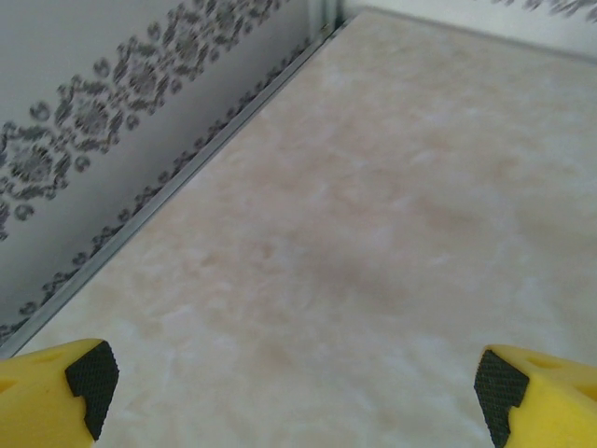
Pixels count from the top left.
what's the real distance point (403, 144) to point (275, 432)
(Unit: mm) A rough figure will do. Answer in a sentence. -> I get 268 mm.
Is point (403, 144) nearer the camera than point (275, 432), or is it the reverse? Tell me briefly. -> point (275, 432)
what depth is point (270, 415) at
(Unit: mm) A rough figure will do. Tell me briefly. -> About 232 mm.
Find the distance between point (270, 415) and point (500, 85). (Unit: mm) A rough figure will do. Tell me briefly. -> Just about 390 mm.
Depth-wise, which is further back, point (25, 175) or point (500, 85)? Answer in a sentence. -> I'd go with point (500, 85).
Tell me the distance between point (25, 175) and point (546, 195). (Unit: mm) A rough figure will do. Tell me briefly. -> Just about 418 mm.
